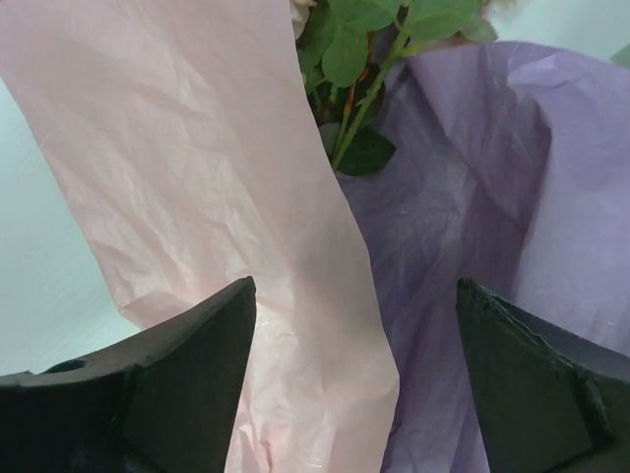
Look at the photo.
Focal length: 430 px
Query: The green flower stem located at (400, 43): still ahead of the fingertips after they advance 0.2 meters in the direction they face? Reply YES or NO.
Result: NO.
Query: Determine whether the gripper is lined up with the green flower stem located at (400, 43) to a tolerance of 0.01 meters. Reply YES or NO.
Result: NO.
